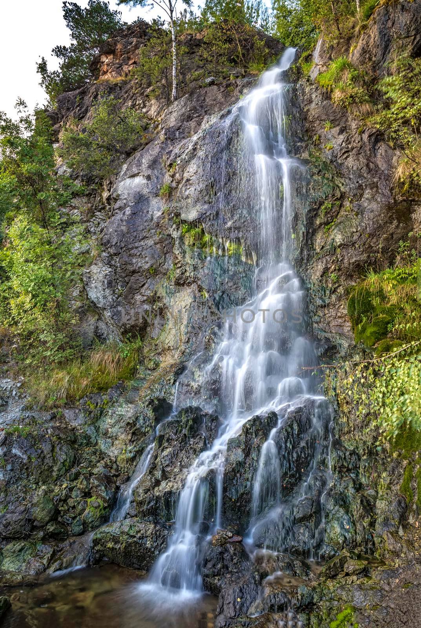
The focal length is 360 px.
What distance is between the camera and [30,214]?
12094mm

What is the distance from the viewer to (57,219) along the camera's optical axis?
36.4 feet

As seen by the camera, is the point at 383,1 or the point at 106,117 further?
the point at 106,117

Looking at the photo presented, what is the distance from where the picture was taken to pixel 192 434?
7.38 m

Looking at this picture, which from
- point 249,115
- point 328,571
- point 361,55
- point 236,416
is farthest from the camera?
point 249,115

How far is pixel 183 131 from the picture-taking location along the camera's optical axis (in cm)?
1271

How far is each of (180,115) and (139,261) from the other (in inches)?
240

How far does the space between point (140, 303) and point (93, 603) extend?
7199mm

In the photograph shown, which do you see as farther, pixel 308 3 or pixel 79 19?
pixel 79 19

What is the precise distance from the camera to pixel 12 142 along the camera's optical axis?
11656 mm

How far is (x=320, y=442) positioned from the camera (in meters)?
6.50

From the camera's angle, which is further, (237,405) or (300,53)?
(300,53)

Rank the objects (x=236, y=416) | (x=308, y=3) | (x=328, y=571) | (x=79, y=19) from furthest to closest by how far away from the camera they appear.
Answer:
(x=79, y=19)
(x=308, y=3)
(x=236, y=416)
(x=328, y=571)

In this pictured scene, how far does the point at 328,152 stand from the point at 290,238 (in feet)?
8.50

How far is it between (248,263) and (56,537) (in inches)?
280

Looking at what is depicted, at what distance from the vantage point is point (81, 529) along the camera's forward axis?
6.71 m

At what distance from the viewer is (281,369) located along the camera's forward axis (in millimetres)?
7891

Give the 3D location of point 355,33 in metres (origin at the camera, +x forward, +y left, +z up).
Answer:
(9.84, -3.93, 7.58)

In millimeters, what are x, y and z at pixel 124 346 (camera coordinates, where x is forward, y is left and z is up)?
(10508, 2472, -936)

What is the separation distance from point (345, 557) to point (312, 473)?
4.58ft

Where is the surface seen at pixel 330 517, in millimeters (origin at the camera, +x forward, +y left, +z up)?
(5656, -1862, -3159)

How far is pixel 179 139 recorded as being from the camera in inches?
496

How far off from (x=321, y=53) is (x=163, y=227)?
23.4 ft
